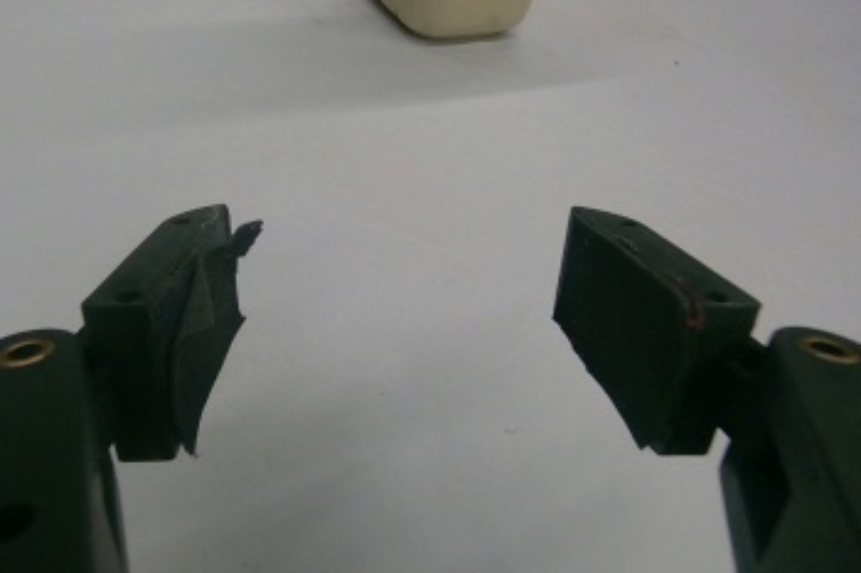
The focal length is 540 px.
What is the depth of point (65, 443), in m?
0.058
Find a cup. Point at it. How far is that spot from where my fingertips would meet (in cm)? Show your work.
Where the fingertips would meet: pixel (395, 255), depth ≈ 10.8 cm
Cup: pixel (453, 8), depth ≈ 27.3 cm
Forward = object depth - fingertip depth = 27.3 - 10.8 = 16.5 cm
Right of the fingertips ≈ 3.7 cm
Down from the fingertips ≈ -13.4 cm
Distance = √(forward² + right² + down²) = √(16.5² + 3.7² + (-13.4)²) = 21.6 cm
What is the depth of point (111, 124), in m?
0.205
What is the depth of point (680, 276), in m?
0.082
